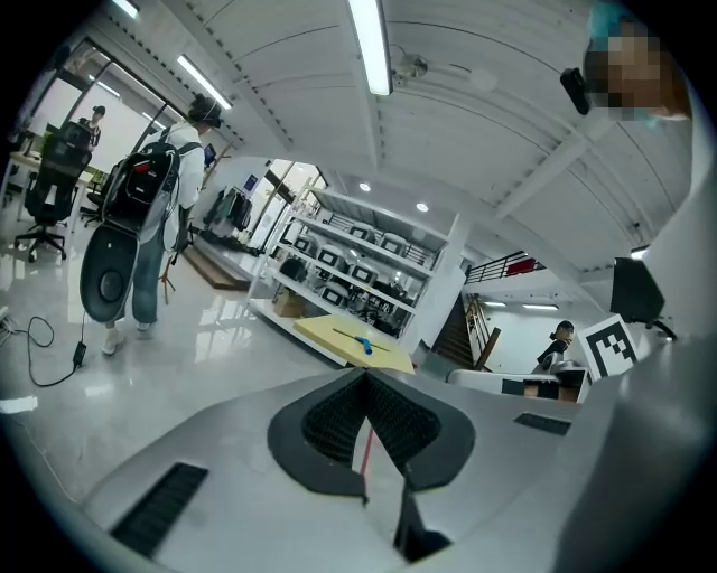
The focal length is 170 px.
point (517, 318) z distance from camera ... 13 feet
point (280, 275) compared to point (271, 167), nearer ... point (280, 275)
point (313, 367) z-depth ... 5 feet
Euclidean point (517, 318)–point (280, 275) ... 20 feet
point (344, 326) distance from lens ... 4 feet
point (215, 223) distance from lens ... 11 feet
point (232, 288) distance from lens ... 8 feet
